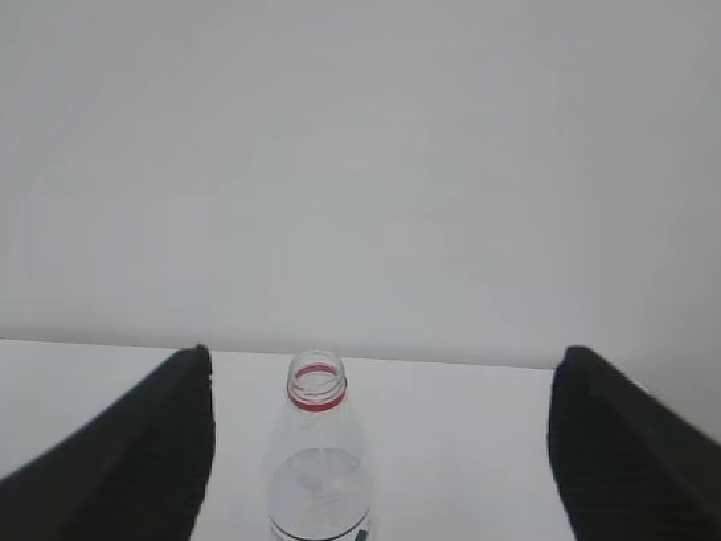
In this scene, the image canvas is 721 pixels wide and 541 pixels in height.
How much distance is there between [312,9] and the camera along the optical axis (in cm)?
48.5

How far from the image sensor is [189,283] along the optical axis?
643 mm

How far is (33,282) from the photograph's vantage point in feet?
2.153

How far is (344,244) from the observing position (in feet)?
1.977

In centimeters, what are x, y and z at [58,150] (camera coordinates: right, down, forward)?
(-25.9, -10.4, 56.8)

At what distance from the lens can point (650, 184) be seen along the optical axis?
545 mm

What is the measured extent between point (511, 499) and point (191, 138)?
1.305ft

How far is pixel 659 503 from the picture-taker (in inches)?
3.15

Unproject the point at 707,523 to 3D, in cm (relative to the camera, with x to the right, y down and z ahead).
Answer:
(3.7, 2.7, 7.0)

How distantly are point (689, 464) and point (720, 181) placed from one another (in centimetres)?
53.9

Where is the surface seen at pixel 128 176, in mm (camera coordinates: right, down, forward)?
(-203, -83, 578)

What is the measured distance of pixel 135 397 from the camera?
0.320ft

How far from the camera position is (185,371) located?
0.350 ft

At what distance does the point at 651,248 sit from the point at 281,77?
1.176 feet

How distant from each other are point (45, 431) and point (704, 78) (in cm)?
61.9

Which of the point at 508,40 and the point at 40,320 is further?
the point at 40,320

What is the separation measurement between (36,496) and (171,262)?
574 millimetres

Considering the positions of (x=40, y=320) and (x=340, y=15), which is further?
(x=40, y=320)

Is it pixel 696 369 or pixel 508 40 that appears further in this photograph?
pixel 696 369

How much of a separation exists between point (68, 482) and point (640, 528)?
7.1cm

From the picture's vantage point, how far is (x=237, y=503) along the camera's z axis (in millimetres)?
528
